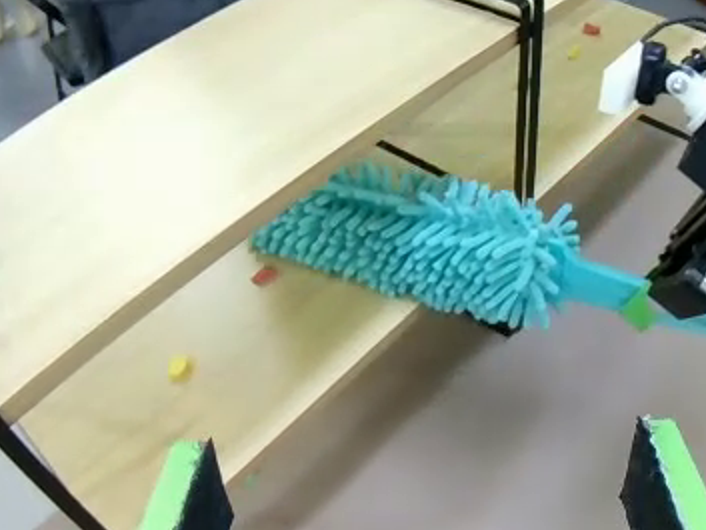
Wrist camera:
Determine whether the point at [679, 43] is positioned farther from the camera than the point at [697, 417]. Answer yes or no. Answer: yes
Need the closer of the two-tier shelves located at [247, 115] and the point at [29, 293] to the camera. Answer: The point at [29, 293] is closest.
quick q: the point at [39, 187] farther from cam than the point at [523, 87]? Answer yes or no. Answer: no
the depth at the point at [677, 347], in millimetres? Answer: 664 mm or so.
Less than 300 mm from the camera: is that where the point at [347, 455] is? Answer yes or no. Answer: no
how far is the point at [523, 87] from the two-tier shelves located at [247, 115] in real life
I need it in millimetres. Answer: roughly 198 mm
